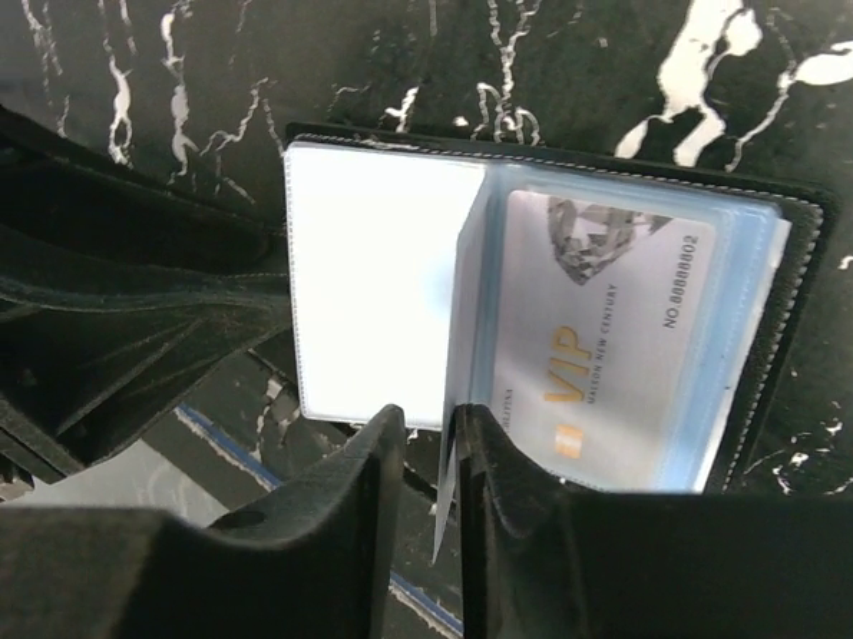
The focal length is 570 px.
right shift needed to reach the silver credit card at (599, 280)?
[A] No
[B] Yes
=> [B] Yes
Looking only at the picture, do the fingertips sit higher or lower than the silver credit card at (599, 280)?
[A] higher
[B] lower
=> [B] lower
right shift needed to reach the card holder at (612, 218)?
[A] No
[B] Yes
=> [B] Yes
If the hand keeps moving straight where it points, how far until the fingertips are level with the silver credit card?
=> 26 mm
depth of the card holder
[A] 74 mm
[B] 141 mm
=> [B] 141 mm
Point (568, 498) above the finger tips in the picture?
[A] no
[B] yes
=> [A] no
